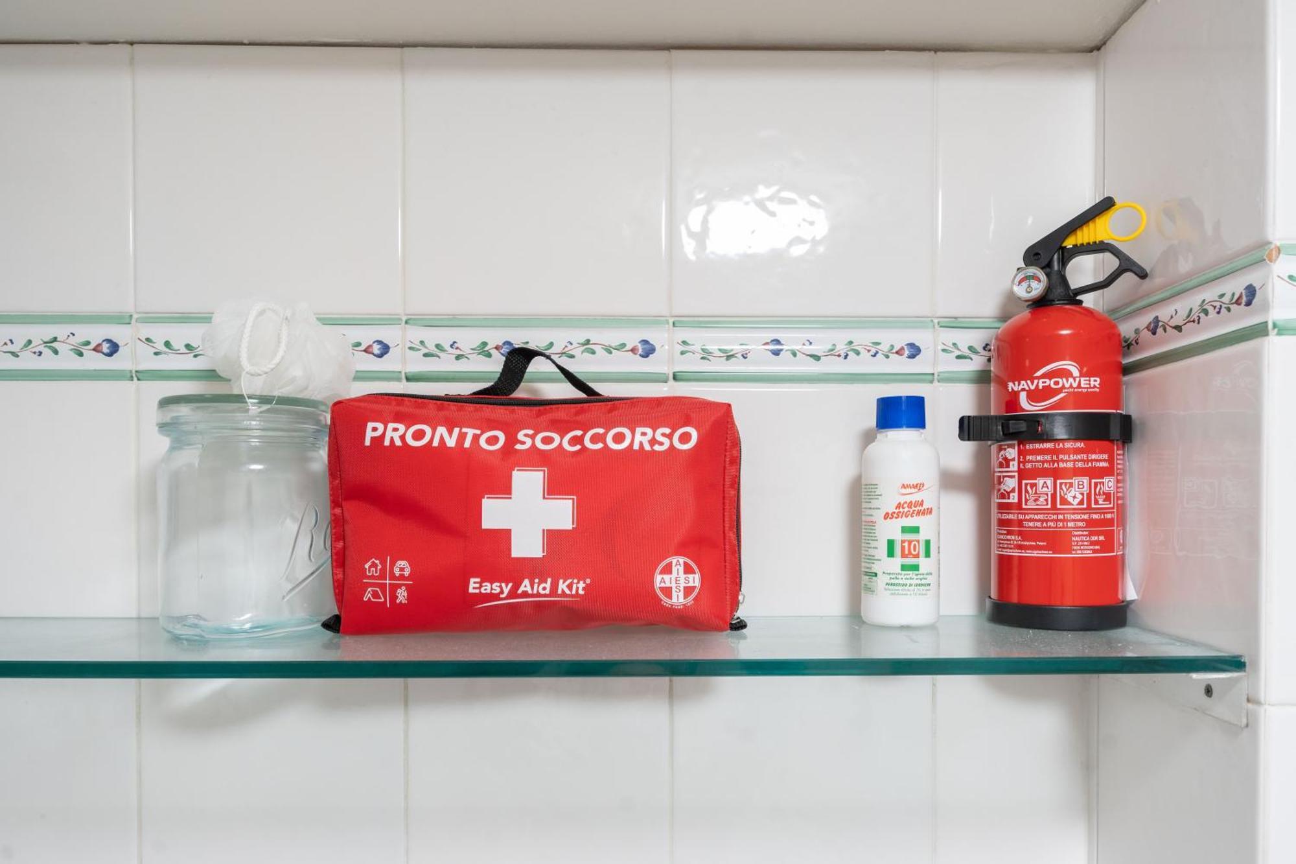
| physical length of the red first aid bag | 26.6 cm |
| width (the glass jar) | 11.8 cm |
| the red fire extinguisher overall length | 28.0 cm |
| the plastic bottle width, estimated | 5.3 cm |
